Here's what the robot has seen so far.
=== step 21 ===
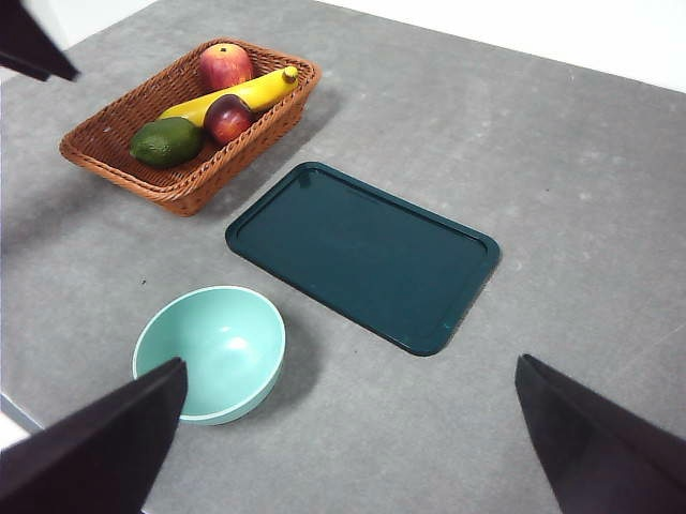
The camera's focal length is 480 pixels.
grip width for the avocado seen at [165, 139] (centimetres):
6
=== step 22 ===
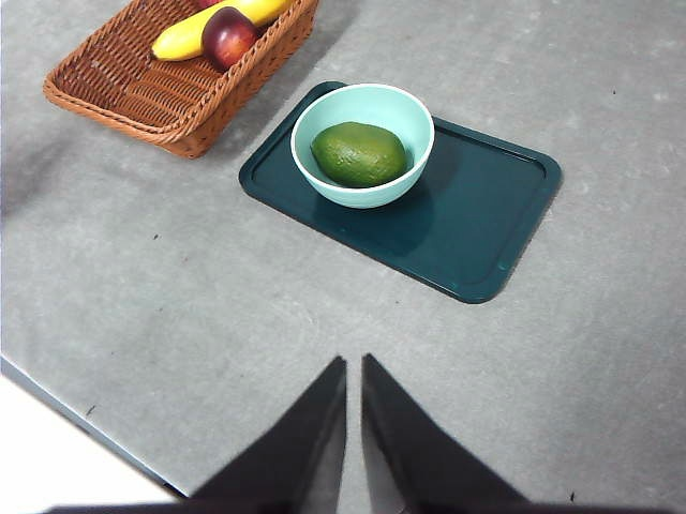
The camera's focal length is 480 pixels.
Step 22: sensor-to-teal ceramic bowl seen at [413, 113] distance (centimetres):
42
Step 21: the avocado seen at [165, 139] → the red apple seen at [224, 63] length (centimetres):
15
